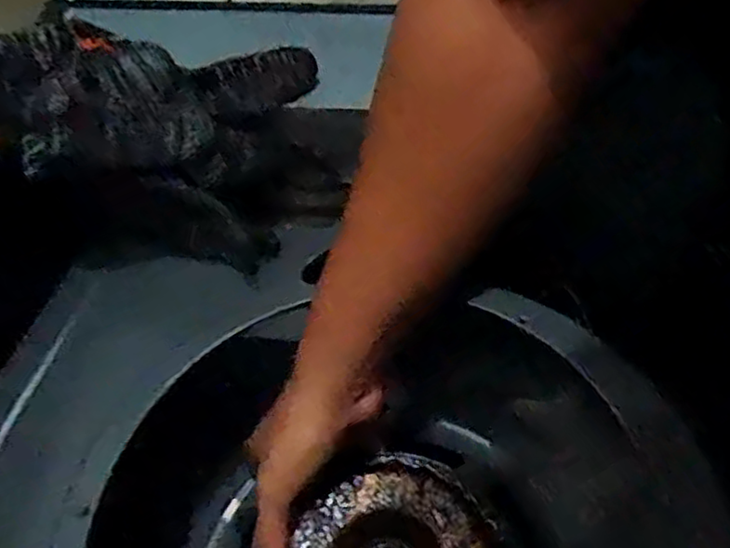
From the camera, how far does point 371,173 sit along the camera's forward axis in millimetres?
314

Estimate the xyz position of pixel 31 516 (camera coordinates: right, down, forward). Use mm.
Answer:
(-157, 114, 328)

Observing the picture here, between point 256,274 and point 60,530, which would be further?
point 256,274

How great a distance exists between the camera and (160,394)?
35.9cm

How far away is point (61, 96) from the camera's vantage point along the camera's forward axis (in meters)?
0.32

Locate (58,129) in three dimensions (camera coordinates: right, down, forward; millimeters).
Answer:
(-142, -67, 325)

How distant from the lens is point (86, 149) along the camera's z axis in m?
0.33

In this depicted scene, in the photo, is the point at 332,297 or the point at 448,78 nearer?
the point at 448,78

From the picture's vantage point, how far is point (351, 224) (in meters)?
0.33

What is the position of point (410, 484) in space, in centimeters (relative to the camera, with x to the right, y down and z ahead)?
(2.6, 12.1, 39.0)

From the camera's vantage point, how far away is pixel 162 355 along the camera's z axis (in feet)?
1.23

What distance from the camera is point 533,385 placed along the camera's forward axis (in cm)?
49.2

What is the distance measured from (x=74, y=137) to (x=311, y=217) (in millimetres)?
134

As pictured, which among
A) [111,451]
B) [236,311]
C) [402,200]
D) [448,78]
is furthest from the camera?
[236,311]

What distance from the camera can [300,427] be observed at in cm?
34.6

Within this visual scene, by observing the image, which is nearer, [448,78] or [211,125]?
[448,78]

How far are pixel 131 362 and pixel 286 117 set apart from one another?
0.15 meters

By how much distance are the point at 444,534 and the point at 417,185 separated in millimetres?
200

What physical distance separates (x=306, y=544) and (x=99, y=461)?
11.8cm

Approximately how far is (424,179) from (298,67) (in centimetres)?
10.1

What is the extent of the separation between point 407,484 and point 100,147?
0.24 m

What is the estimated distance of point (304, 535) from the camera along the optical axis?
37.7 cm

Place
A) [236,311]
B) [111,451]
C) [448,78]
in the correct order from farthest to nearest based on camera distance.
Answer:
[236,311] > [111,451] > [448,78]
